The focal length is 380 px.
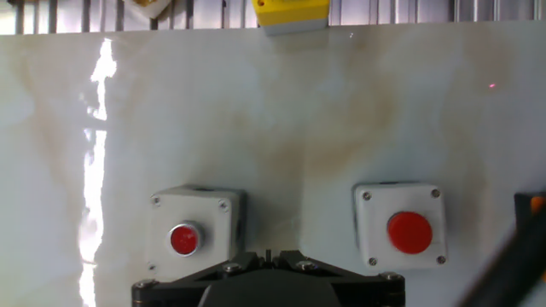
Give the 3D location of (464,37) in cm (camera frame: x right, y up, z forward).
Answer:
(18.9, 11.3, 38.8)

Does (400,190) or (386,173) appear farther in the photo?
(386,173)

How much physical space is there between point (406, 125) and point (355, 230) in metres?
0.118

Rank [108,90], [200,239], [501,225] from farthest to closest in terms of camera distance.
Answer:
[108,90] > [501,225] > [200,239]

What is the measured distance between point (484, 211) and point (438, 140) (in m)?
0.084

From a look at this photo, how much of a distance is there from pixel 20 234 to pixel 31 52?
0.199 m

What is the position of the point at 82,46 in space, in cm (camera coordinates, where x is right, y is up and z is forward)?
(-20.8, 11.2, 41.7)

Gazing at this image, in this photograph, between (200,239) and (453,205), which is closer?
(200,239)

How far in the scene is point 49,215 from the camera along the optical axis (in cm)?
41.7

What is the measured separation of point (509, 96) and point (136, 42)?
38.7 centimetres

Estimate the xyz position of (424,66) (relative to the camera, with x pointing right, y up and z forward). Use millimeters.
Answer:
(150, 85, 391)

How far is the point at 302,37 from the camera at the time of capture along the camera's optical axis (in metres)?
0.400

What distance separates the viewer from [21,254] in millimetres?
419

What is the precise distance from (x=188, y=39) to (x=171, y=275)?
0.781ft

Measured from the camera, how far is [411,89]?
391mm

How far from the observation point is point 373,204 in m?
0.329

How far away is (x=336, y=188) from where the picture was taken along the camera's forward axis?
39.6cm

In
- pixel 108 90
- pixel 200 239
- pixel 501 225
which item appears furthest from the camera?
pixel 108 90

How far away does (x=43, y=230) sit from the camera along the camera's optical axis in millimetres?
418

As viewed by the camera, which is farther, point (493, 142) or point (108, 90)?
point (108, 90)

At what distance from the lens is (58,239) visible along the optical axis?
41.6 centimetres

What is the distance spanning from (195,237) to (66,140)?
0.672ft

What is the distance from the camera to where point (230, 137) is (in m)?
0.404
